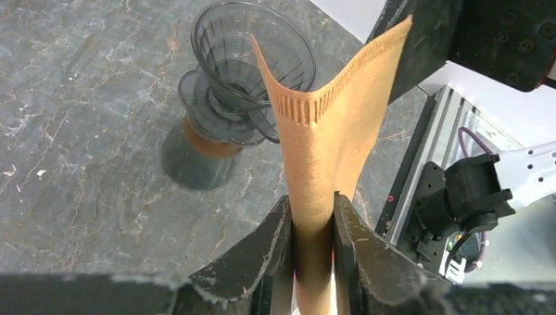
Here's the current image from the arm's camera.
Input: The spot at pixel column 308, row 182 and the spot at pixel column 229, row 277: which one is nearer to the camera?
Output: The spot at pixel column 229, row 277.
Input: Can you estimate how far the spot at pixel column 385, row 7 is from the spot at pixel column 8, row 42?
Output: 18.8 inches.
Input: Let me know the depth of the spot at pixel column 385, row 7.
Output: 5.1 inches.
